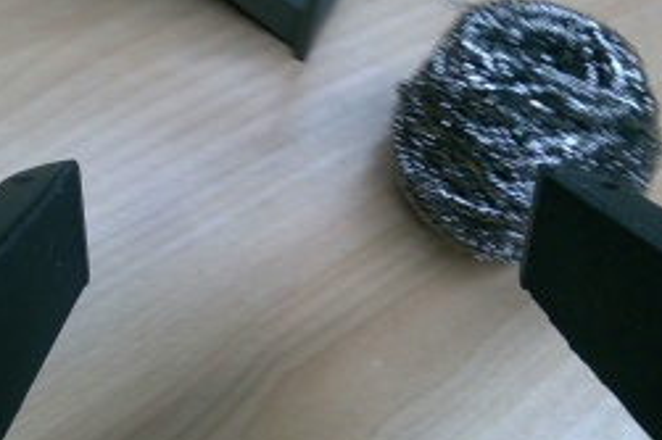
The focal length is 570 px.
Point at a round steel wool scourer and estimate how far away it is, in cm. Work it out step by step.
Position in the image: (523, 101)
Edges: (402, 184), (634, 53)
Apparent size = sqrt((634 - 402)**2 + (184 - 53)**2) = 266 px
Real size ~ 6.0 cm
Distance from the camera = focal length * real size / apparent size = 570 * 6.0 / 266 = 12.9 cm
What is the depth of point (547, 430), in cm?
14.0
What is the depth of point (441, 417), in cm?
13.8
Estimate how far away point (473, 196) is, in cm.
13.0
